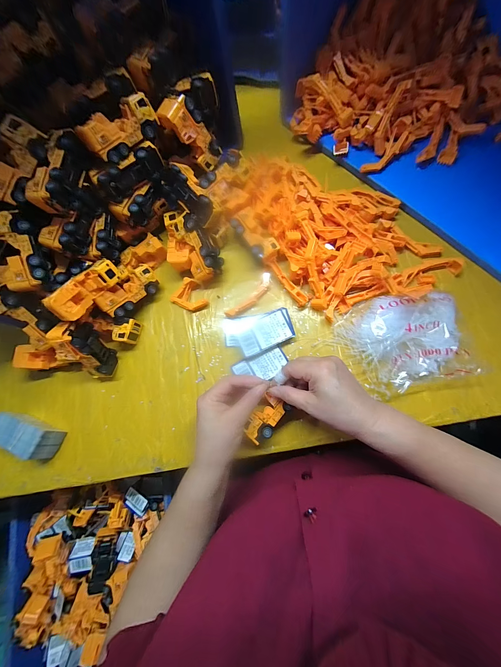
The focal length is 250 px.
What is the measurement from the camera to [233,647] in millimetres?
170

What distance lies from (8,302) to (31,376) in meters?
0.149

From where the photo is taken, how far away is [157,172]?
373mm

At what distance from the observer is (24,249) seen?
324 mm

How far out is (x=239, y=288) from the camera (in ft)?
1.390

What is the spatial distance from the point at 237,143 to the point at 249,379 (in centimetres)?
42.3

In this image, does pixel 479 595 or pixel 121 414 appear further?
pixel 121 414

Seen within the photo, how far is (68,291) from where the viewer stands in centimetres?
31.9

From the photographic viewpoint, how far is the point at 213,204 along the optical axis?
15.04 inches

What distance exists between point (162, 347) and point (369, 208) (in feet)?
1.318

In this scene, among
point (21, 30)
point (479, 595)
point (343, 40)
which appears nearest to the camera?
point (479, 595)

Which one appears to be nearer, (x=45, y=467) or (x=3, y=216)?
(x=3, y=216)

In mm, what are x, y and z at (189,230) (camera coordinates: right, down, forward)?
(-92, -157, 387)

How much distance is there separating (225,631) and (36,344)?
398mm

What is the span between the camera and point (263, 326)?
1.298ft

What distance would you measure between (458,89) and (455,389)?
420 millimetres

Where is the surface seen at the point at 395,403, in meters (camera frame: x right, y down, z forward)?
(0.205, 0.100, 0.360)

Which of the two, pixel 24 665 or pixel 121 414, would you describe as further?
pixel 24 665

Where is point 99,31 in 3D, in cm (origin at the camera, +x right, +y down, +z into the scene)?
(-16.8, -33.7, 28.4)

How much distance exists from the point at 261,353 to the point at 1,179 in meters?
0.385

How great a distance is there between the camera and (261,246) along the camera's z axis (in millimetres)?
399

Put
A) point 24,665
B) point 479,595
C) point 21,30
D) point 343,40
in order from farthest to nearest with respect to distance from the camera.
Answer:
1. point 24,665
2. point 343,40
3. point 21,30
4. point 479,595

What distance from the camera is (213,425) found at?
0.292m
